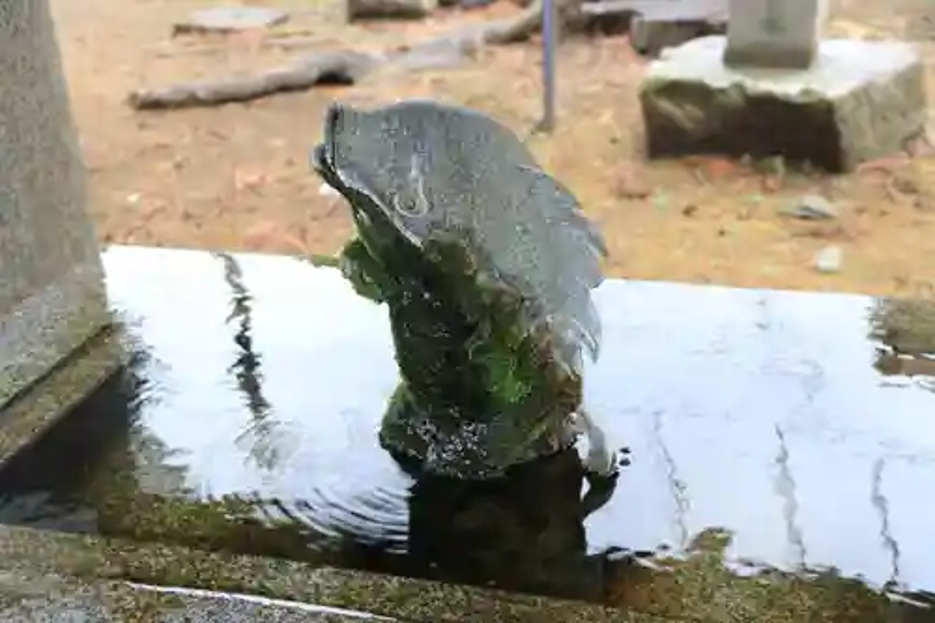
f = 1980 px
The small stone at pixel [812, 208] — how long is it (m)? ~0.124 m.
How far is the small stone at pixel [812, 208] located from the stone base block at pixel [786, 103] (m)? ~0.305 m.
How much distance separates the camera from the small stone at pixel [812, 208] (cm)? ~435.9 cm.
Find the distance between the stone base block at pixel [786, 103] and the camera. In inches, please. ~178.5 in.
